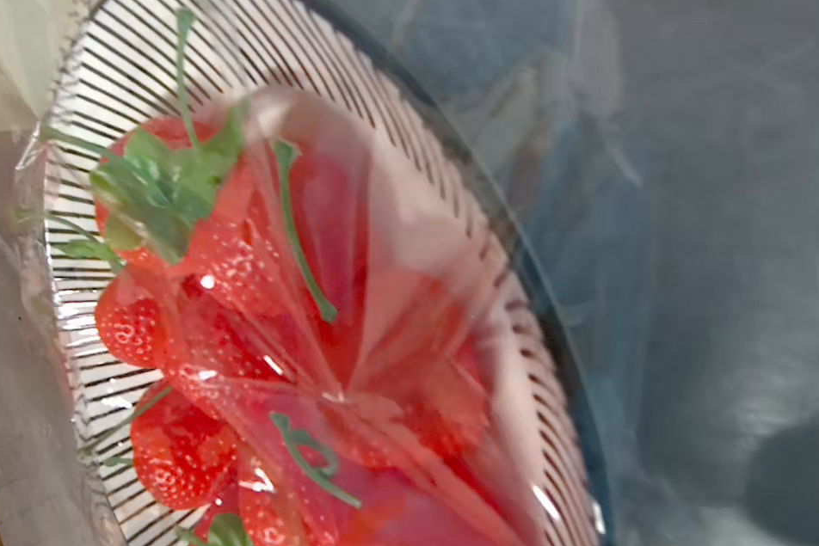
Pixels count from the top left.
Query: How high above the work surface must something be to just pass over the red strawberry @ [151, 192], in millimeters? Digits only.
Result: 45
